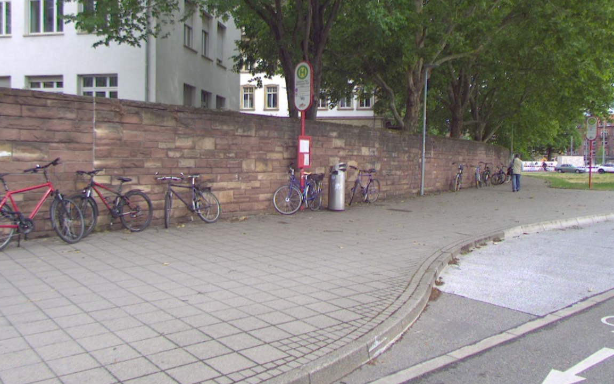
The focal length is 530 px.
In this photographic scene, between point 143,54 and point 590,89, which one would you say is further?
point 590,89

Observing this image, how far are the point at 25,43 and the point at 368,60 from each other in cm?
1314

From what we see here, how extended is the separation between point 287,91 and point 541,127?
39564 millimetres

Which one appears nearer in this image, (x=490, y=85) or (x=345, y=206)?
(x=345, y=206)

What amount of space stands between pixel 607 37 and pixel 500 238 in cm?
1345

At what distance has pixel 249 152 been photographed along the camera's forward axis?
11855 mm

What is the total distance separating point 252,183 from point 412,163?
8.42 metres

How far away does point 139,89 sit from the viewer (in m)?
19.0

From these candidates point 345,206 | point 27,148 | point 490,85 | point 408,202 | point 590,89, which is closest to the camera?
point 27,148

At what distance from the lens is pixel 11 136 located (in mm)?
7746

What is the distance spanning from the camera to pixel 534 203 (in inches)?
670

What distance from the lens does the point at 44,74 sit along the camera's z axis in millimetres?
19860

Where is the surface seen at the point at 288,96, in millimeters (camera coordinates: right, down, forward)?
(-527, -2535, 14463)

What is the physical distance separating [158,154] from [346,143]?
21.4 ft

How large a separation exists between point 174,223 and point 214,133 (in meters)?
2.08

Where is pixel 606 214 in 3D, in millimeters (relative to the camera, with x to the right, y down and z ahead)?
(8304, 597, 15117)

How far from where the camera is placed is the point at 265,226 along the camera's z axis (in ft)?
33.4

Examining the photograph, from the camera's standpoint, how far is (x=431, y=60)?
20869 mm

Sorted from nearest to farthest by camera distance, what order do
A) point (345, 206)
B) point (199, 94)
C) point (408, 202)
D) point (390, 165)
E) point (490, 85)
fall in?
point (345, 206) → point (408, 202) → point (390, 165) → point (199, 94) → point (490, 85)

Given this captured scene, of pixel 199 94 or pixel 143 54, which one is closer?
pixel 143 54

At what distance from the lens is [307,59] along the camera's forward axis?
1280cm

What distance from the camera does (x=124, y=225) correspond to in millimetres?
9042

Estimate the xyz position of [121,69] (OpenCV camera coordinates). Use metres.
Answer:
(-6.86, -4.35, 19.10)
